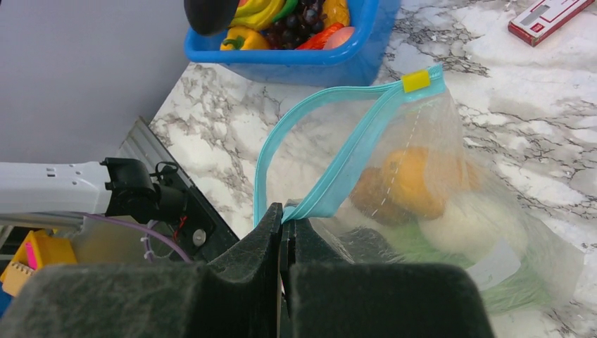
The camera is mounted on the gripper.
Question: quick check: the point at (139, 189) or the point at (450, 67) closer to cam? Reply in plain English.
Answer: Measured from the camera, the closer of the point at (139, 189) and the point at (450, 67) is the point at (450, 67).

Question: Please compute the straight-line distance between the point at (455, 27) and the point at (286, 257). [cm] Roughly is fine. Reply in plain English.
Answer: Measured point to point, the point at (455, 27) and the point at (286, 257) are 42 cm apart.

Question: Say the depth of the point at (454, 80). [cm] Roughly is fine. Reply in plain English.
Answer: The point at (454, 80) lies at roughly 38 cm from the camera.

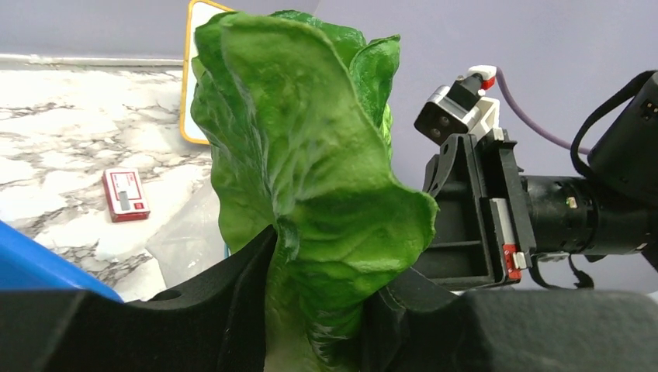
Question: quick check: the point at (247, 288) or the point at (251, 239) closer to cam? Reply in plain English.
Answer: Measured from the camera, the closer of the point at (247, 288) and the point at (251, 239) is the point at (247, 288).

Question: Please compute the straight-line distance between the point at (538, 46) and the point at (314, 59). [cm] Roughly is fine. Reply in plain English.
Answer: Measured point to point, the point at (538, 46) and the point at (314, 59) are 70 cm apart.

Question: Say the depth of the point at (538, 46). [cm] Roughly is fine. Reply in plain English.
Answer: The point at (538, 46) lies at roughly 62 cm from the camera.

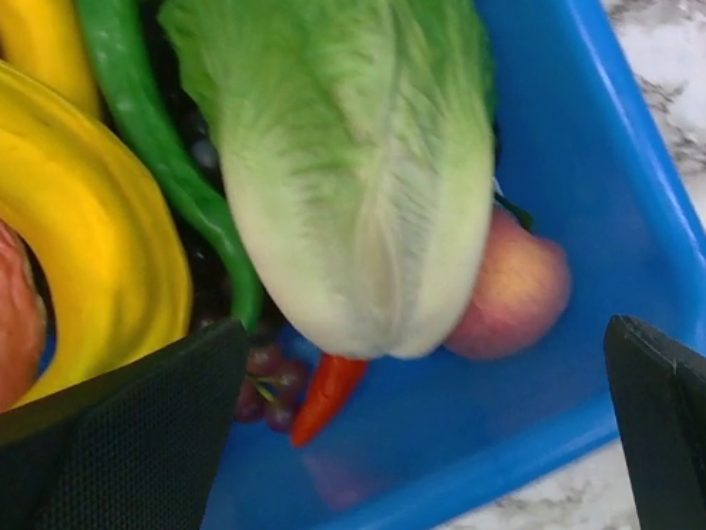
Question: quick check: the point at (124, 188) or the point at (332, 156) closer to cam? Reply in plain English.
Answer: Measured from the camera, the closer of the point at (124, 188) and the point at (332, 156) is the point at (332, 156).

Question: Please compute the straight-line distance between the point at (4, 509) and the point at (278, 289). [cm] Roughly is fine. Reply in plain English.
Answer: Measured point to point, the point at (4, 509) and the point at (278, 289) are 15 cm apart.

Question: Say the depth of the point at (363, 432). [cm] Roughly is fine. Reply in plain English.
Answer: The point at (363, 432) lies at roughly 29 cm from the camera.

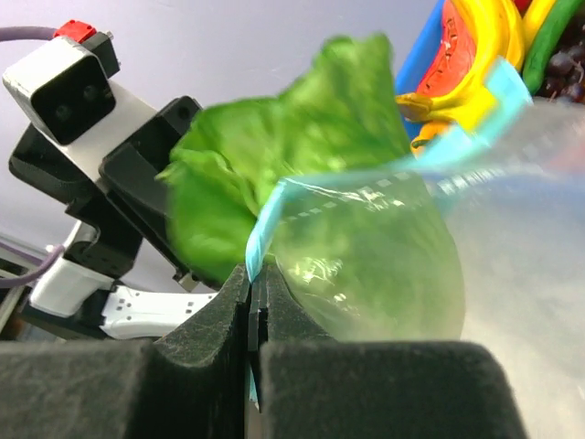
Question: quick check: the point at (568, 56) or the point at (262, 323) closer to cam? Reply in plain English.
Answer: Measured from the camera, the closer of the point at (568, 56) and the point at (262, 323) is the point at (262, 323).

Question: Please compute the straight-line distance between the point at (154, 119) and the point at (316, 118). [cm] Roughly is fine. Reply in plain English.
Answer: Measured point to point, the point at (154, 119) and the point at (316, 118) are 11 cm apart.

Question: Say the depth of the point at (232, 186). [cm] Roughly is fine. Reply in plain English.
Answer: The point at (232, 186) lies at roughly 18 cm from the camera.

